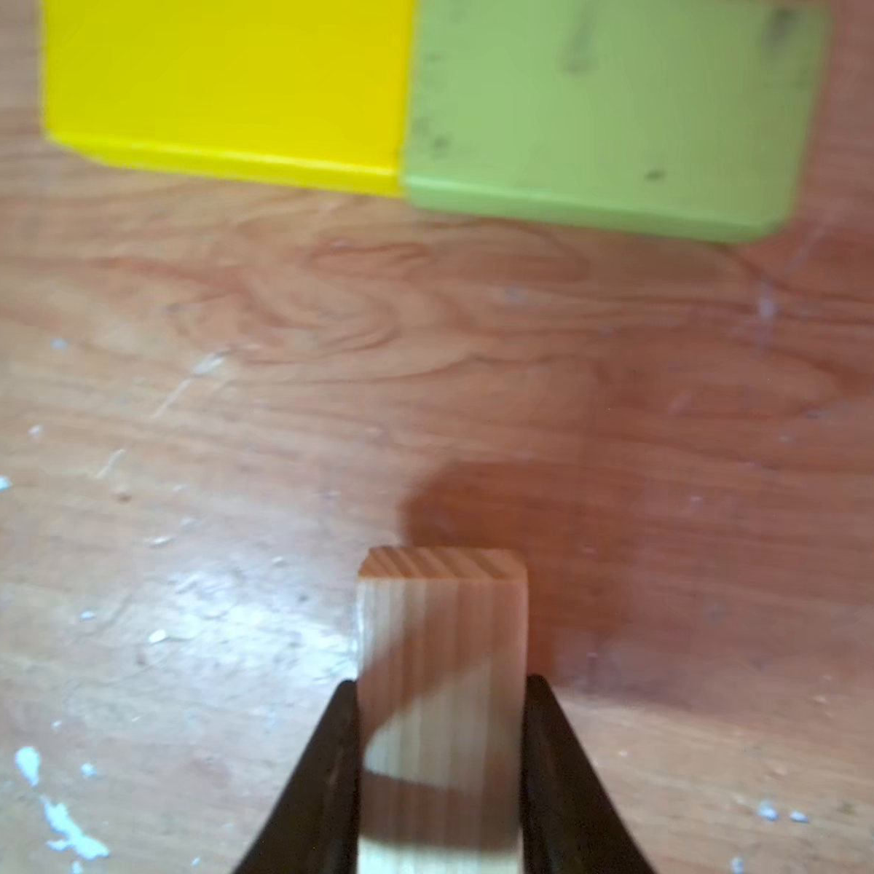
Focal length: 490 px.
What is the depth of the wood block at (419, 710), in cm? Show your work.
Physical span: about 2.6 cm
Edges: (360, 710), (521, 711)
Span in the image = sqrt((521 - 360)^2 + (711 - 710)^2) = 161 px
Distance = focal length * physical span / span in the image = 490 * 2.6 / 161 = 7.9 cm
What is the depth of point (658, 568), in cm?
10.0
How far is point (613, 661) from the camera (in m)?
0.10
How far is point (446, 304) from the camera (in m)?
0.10
